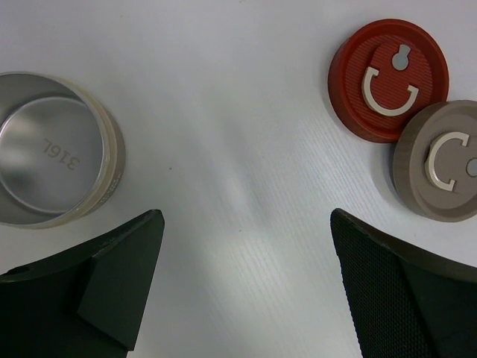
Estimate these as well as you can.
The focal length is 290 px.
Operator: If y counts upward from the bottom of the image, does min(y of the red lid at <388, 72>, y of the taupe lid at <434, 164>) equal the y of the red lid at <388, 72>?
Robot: no
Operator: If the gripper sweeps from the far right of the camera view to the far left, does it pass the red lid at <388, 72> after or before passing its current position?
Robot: before
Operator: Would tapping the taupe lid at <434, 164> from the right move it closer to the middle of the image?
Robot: yes
